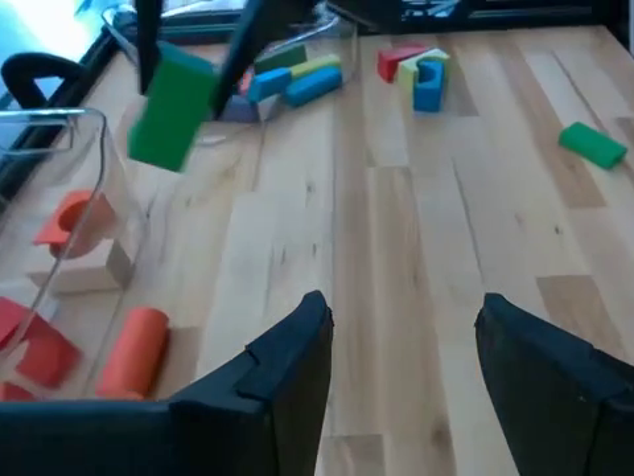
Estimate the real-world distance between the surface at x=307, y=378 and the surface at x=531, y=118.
482 mm
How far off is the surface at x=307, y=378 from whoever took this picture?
77 mm
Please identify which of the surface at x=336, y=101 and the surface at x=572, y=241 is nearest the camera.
the surface at x=572, y=241
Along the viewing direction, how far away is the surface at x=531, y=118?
460 mm
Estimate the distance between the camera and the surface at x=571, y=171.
401 mm
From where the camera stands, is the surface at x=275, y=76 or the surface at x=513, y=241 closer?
the surface at x=513, y=241
